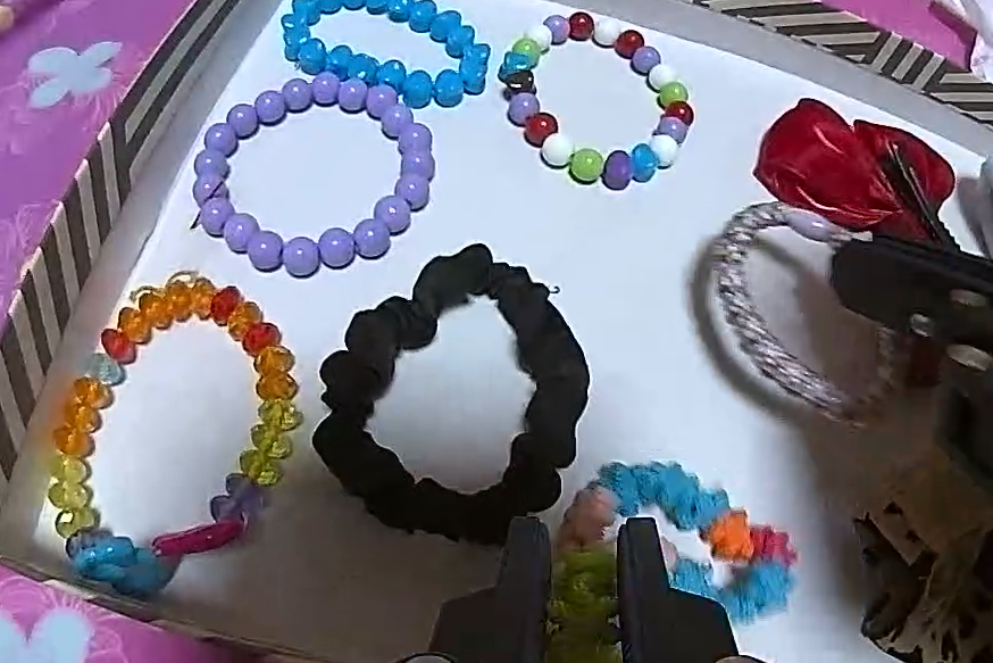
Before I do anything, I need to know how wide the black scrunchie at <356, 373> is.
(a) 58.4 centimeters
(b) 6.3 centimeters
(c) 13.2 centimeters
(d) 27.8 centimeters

(b)

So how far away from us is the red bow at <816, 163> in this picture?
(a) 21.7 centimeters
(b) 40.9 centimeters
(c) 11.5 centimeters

(a)

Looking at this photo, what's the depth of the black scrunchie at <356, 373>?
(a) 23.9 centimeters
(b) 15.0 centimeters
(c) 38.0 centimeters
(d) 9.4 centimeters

(b)

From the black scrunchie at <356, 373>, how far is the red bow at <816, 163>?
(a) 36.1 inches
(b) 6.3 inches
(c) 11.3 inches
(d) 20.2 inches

(b)

